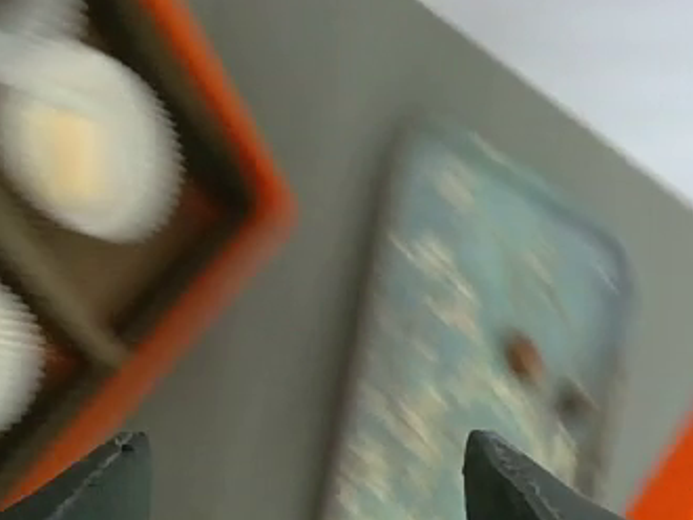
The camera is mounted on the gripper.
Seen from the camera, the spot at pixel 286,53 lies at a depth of 45 cm.
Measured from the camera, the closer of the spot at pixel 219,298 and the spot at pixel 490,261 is the spot at pixel 219,298.
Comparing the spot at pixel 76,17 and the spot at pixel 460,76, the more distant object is the spot at pixel 460,76.
